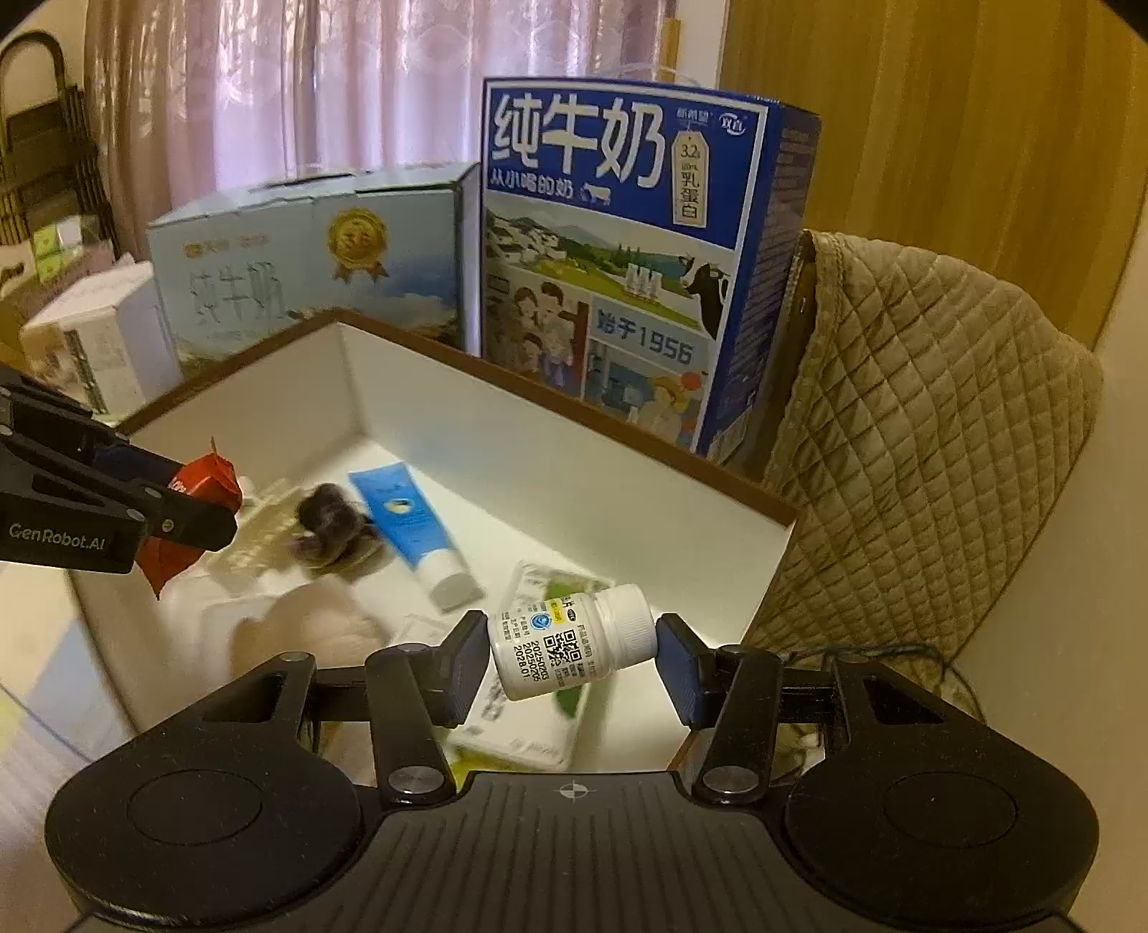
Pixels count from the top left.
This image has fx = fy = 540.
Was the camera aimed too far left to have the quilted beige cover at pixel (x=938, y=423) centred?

yes

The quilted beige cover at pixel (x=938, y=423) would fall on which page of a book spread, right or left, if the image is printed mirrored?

left

